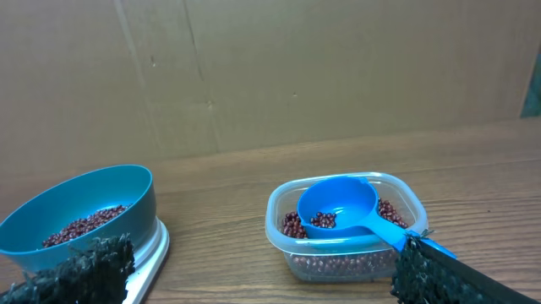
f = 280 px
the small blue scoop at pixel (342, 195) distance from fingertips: 10.3 in
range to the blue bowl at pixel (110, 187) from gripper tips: 15.2 in
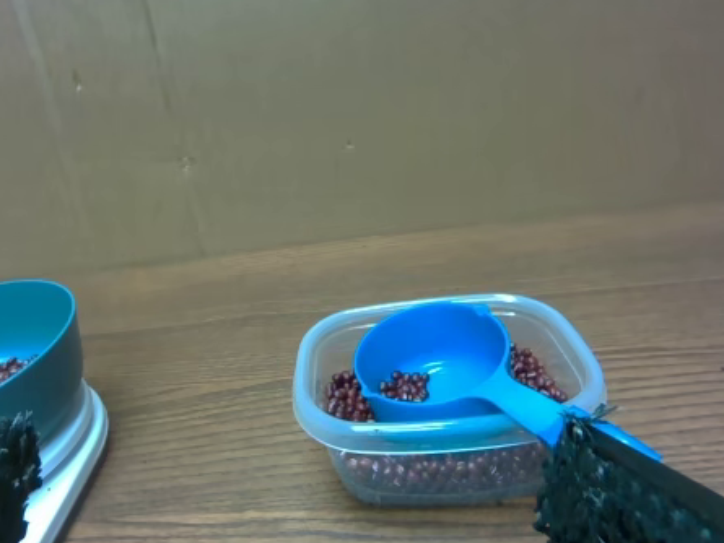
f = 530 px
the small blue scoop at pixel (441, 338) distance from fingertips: 10.3 in
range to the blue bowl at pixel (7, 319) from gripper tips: 15.0 in
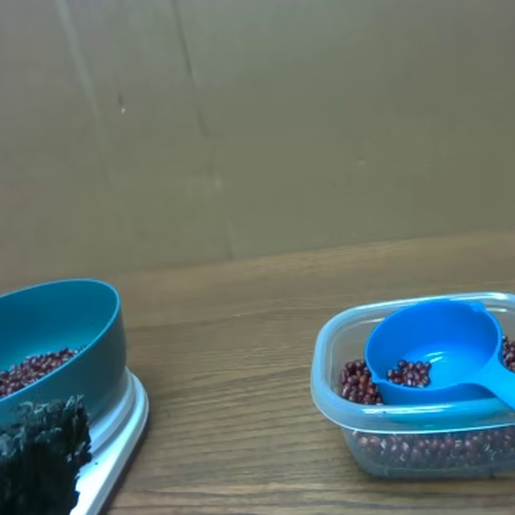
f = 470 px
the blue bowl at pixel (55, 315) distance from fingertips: 15.1 in
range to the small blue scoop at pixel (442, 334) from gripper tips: 10.3 in
